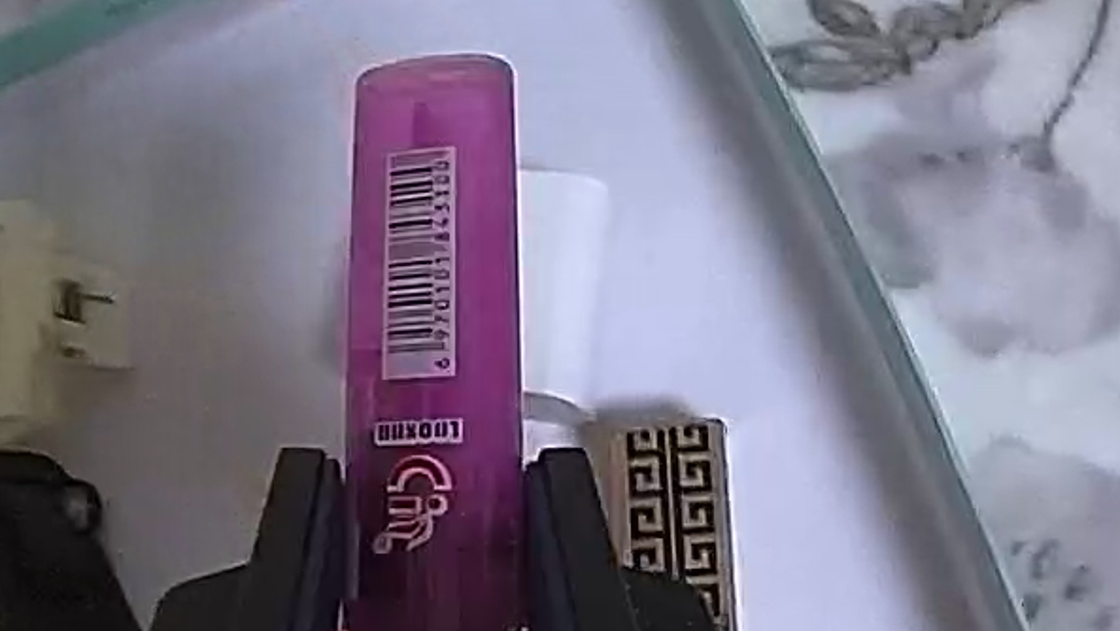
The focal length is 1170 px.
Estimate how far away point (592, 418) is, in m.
0.219
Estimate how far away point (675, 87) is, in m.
0.244
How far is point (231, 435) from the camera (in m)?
0.239
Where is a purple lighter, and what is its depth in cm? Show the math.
Position in the image: (433, 274)
Endpoints: (347, 409), (520, 411)
Size in pixels = sqrt((520 - 347)^2 + (411 - 409)^2) = 173 px
Actual size ≈ 1.8 cm
Depth = focal length * actual size / size in pixels = 1170 * 1.8 / 173 = 12.2 cm
